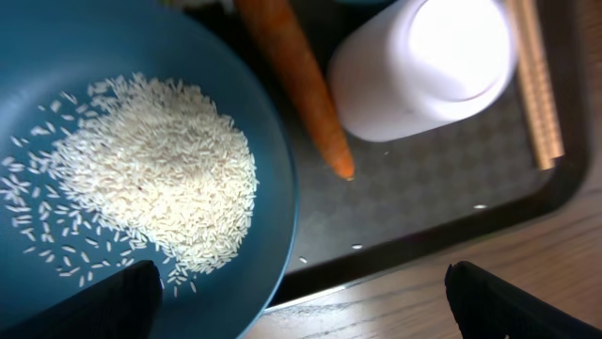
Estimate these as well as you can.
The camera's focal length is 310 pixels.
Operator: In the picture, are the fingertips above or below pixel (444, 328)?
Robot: The fingertips appear above pixel (444, 328) in the picture.
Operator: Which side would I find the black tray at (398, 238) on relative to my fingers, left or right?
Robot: Right, I think.
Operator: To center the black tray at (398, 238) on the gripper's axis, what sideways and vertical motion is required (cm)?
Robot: Move the gripper 6.8 cm to the right and 6.7 cm down.
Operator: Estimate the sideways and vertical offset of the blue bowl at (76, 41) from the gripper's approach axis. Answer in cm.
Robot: To center the blue bowl at (76, 41) on the tool axis, the gripper moves 12.5 cm to the left and 6.2 cm up.
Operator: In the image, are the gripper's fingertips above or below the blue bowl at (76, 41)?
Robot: In the image, the gripper's fingertips are below the blue bowl at (76, 41).
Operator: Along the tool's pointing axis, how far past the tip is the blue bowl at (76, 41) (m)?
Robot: Around 0.111 m forward.
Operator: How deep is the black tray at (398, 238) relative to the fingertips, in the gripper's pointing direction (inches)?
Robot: 4.1 in.
